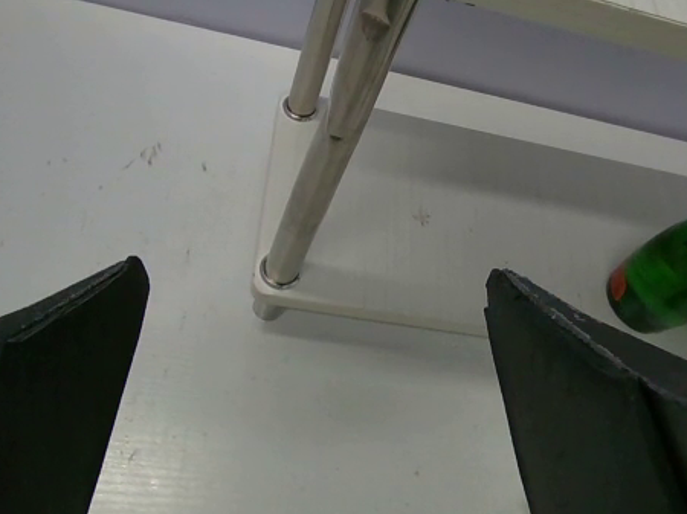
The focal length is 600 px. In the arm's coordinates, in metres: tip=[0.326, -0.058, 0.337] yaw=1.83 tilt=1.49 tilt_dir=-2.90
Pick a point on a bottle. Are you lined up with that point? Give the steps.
Bottle: pixel (686, 281)
Spot straight below the gripper: (206, 492)
Gap right in the image ≈ 0.308 m
Gap up in the image ≈ 0.131 m
Image right, in the arm's axes = (cos(yaw), sin(yaw)) = (cos(1.83), sin(1.83)) = (-0.256, 0.967)
Image up, in the arm's axes = (-sin(yaw), cos(yaw)) = (-0.967, -0.256)
Move = gap right × image right + gap up × image up = 0.308 × (-0.256, 0.967) + 0.131 × (-0.967, -0.256) = (-0.206, 0.264) m
New position = tip + move = (0.326, -0.058) + (-0.206, 0.264) = (0.120, 0.206) m
Length of the move = √((-0.206)² + 0.264²) = 0.335 m
Lined up (within 0.02 m)? 0.335 ≥ 0.02, so no
